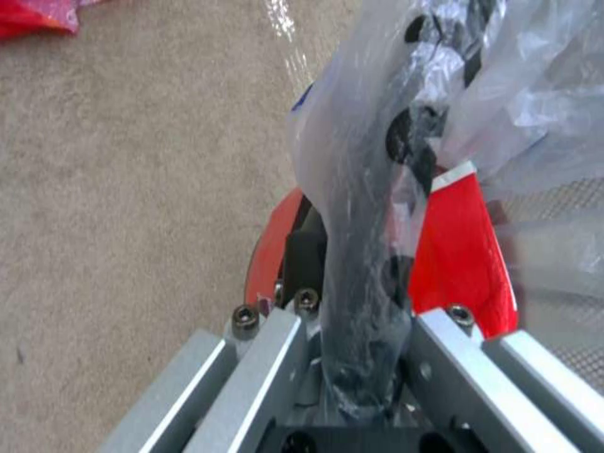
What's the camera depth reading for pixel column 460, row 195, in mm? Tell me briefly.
Somewhere near 174 mm.
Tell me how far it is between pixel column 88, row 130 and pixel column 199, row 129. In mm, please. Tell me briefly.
Close to 143 mm.
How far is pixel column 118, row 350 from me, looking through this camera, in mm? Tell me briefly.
374 mm from the camera.
